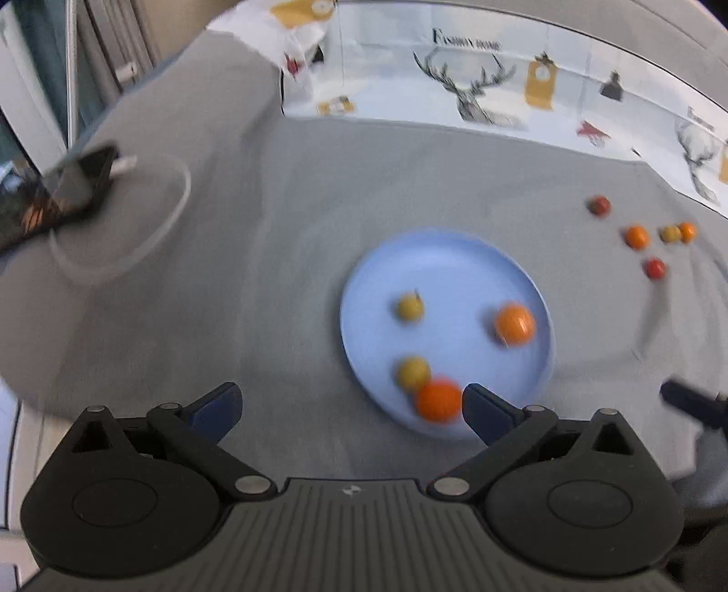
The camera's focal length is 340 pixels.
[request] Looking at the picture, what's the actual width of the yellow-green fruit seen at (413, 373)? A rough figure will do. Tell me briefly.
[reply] 1 inch wide.
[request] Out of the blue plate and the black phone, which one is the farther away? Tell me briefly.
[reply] That's the blue plate.
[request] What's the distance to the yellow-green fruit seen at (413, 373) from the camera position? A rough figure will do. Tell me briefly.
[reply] Roughly 10 inches from the viewpoint.
